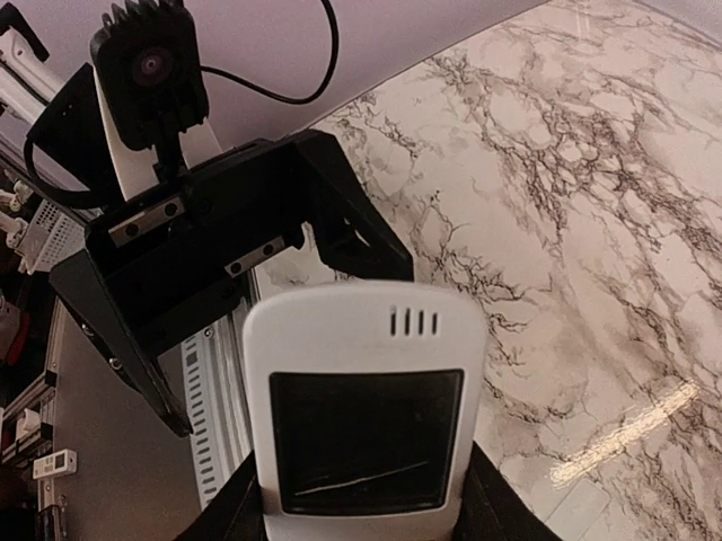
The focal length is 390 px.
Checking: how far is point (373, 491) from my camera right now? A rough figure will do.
Estimated at 70 mm.
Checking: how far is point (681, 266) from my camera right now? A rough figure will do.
Estimated at 239 mm.
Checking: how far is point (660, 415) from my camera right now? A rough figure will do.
Estimated at 202 mm.
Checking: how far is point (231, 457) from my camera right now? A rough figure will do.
Estimated at 338 mm.
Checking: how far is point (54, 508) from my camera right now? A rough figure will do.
Estimated at 386 mm.
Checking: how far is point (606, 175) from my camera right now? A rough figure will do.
Estimated at 309 mm.
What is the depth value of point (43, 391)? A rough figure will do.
The depth is 561 mm.
